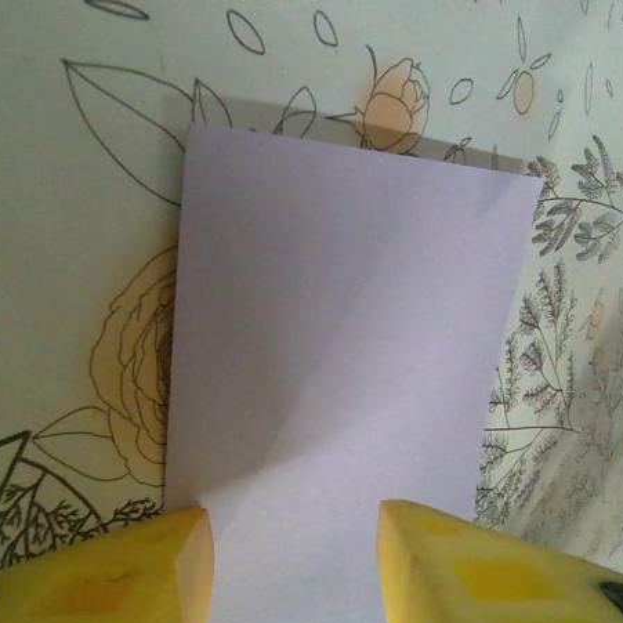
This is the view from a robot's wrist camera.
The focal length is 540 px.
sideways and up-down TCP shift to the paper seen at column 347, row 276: Right: 1.0 centimeters, then up: 3.9 centimeters.
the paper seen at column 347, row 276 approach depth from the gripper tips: 2.1 centimeters.
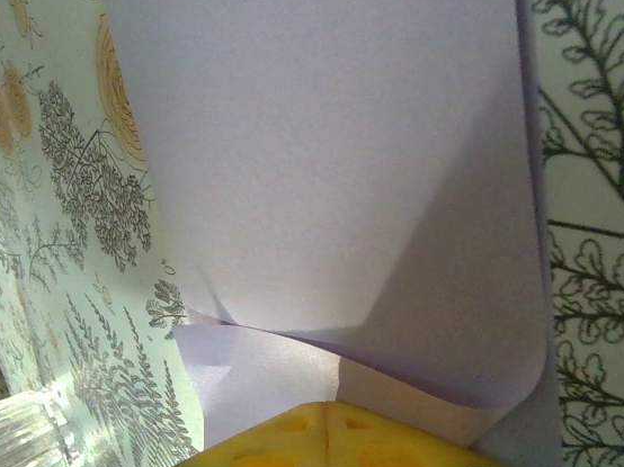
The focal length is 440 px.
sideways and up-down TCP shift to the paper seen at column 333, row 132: Right: 0.1 centimeters, then up: 6.0 centimeters.
